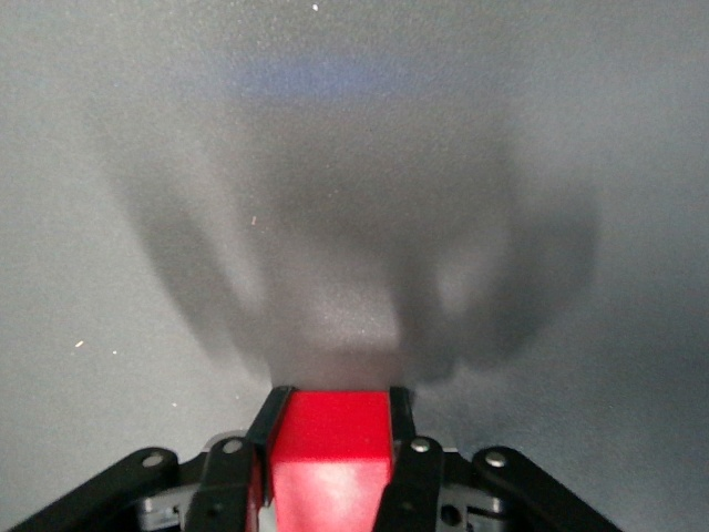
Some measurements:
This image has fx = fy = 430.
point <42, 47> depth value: 4.5 inches
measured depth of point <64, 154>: 4.9 inches
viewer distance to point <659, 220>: 5.0 inches
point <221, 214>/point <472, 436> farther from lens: Point <472, 436>
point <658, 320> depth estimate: 5.5 inches
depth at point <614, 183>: 4.9 inches
